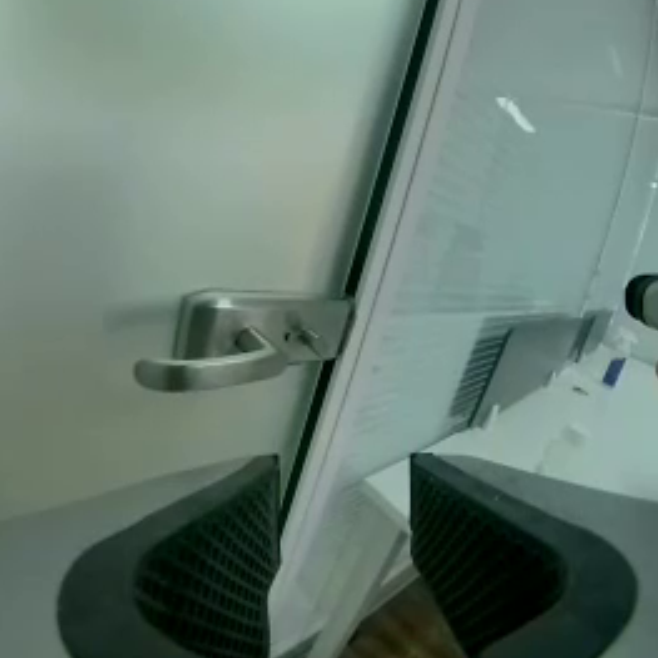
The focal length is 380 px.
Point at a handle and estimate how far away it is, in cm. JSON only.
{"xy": [243, 339], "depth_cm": 32.0}
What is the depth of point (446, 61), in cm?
36.7
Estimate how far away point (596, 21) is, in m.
0.661
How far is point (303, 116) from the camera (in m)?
0.307
